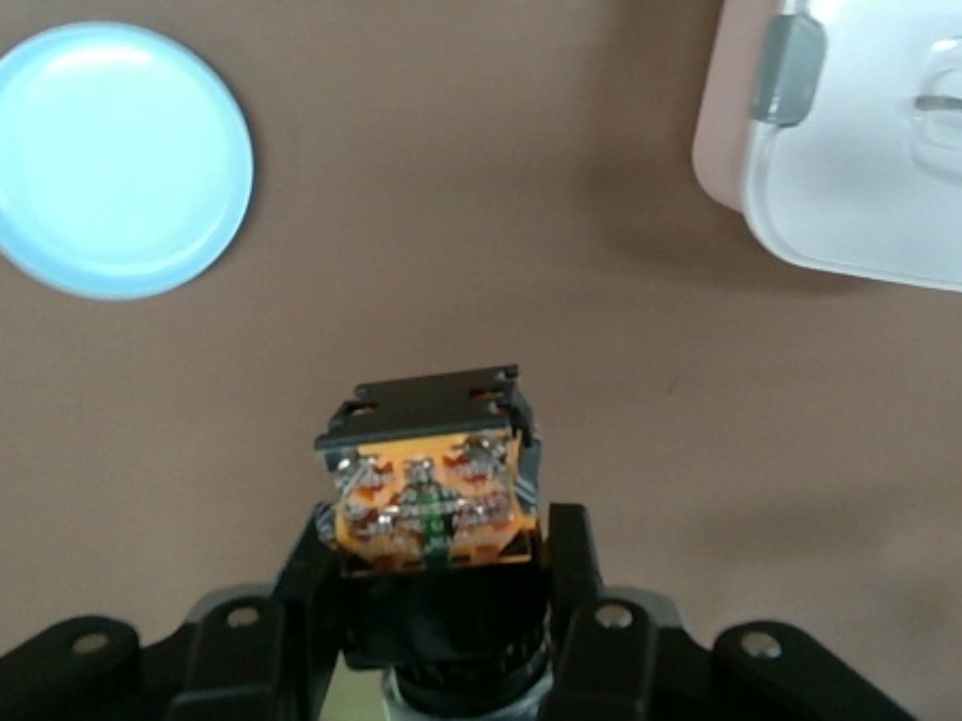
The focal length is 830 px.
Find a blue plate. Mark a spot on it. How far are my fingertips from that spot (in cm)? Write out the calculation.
Where the fingertips would meet: pixel (447, 577), depth ≈ 16.4 cm
Blue plate: pixel (105, 143), depth ≈ 57.0 cm
Forward = object depth - fingertip depth = 57.0 - 16.4 = 40.6 cm
Right of the fingertips ≈ -26.3 cm
Down from the fingertips ≈ -14.6 cm
Distance = sqrt(forward^2 + right^2 + down^2) = sqrt(40.6^2 + (-26.3)^2 + (-14.6)^2) = 50.5 cm
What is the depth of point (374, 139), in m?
0.613
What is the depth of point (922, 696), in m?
0.877
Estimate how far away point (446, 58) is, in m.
0.611
